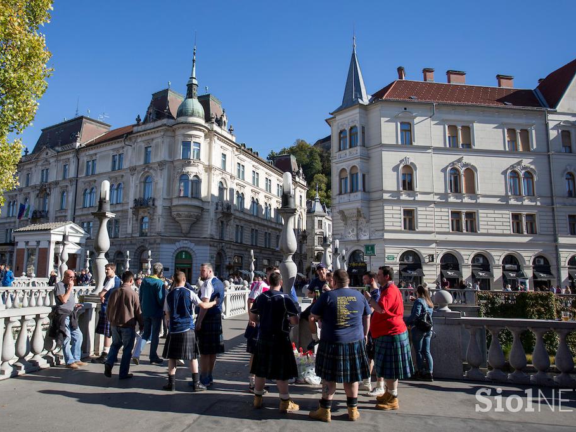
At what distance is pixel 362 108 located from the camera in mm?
33329

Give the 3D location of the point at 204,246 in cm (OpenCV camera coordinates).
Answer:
(-861, 318, 4083)

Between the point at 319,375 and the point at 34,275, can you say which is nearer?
the point at 319,375

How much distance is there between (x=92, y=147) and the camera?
49.7m

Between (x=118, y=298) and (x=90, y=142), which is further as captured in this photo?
(x=90, y=142)

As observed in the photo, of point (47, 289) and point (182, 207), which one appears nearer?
point (47, 289)

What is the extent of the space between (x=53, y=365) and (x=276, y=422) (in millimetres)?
5492

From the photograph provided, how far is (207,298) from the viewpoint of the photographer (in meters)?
6.83

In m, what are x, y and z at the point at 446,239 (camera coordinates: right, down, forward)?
(12.71, 1.85, 31.33)

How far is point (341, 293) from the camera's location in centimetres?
550

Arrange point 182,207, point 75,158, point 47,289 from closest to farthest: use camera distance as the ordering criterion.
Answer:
point 47,289, point 182,207, point 75,158

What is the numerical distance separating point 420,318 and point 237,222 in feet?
136

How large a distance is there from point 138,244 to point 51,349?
116ft

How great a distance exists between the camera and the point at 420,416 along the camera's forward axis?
5408 millimetres

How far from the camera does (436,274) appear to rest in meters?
30.5

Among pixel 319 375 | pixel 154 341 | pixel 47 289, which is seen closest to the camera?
pixel 319 375

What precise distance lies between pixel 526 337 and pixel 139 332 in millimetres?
11928

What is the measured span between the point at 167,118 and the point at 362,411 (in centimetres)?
4301

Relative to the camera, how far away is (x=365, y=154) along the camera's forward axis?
108ft

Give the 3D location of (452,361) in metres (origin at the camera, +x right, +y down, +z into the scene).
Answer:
(3.10, 2.73, 7.34)

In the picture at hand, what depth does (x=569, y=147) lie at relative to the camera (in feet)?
110

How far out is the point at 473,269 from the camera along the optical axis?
31.2m

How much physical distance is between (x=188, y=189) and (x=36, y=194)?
27.3m
